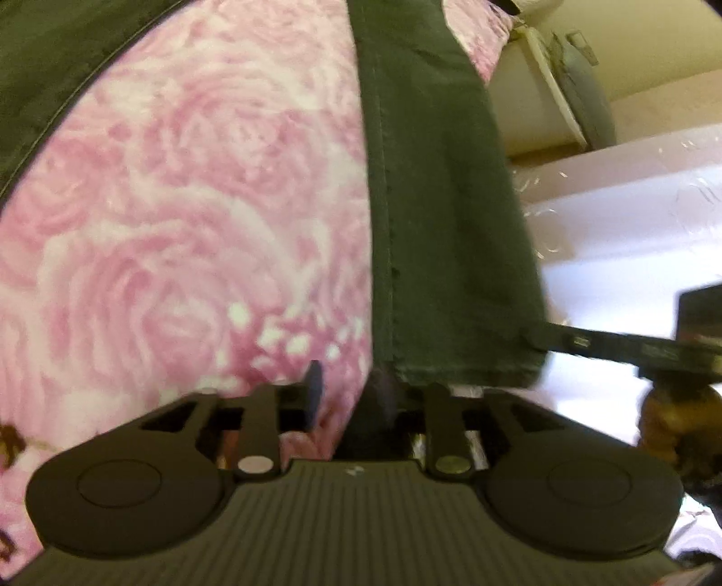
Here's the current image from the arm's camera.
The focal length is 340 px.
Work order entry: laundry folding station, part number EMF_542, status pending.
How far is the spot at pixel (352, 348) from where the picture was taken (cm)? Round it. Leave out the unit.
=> 23
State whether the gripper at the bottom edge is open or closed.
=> open
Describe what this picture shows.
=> A black gripper reaches over a dark green garment lying on pink rose-patterned fabric, with another dark gripper-like device at the right.
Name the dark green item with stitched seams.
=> a piece of clothing
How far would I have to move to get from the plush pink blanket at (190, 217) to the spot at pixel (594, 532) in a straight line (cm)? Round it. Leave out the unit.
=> 22
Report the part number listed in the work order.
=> The part number is EMF_542.
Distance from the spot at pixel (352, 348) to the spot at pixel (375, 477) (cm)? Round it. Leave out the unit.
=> 17
